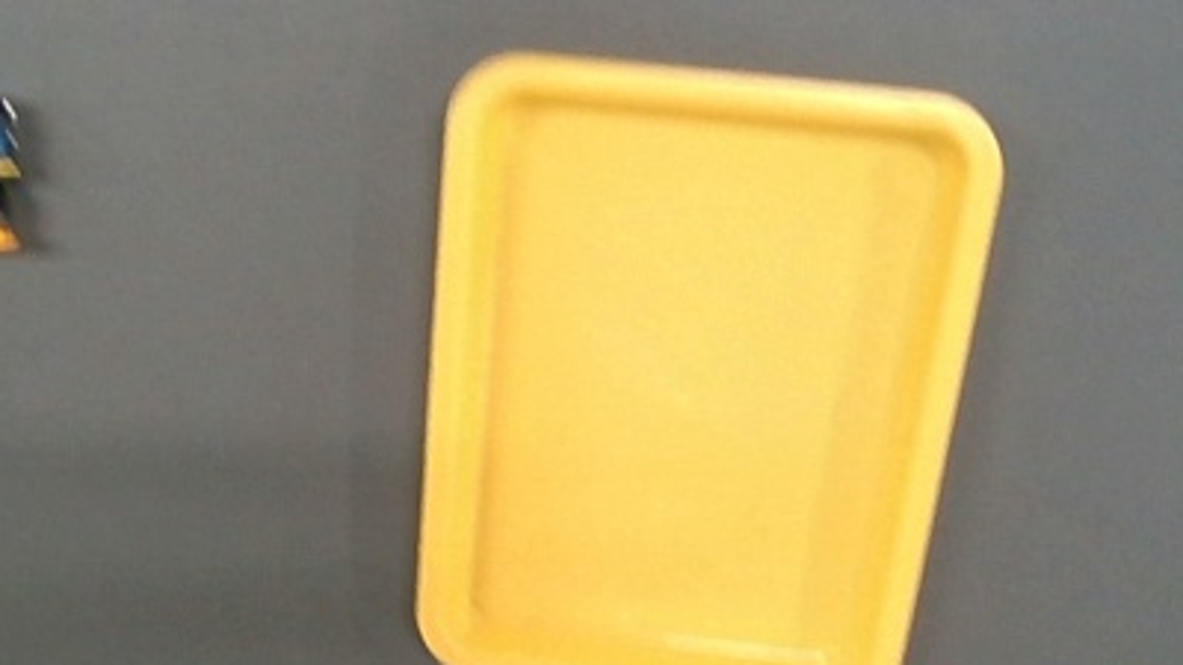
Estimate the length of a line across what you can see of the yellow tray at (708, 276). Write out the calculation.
Real size: about 26.7 cm
Edges: (432, 363), (949, 416)
Size in the image = sqrt((949 - 432)^2 + (416 - 363)^2) = 520 px
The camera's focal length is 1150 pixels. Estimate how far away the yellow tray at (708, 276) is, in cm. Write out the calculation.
Depth = focal length * real size / size in the image = 1150 * 26.7 / 520 = 59.0 cm
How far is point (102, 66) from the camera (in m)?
0.599
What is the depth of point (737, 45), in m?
0.562
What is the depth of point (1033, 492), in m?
0.615
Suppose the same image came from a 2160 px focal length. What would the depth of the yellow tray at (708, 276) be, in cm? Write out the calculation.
Depth = focal length * real size / size in the image = 2160 * 26.7 / 520 = 110.9 cm
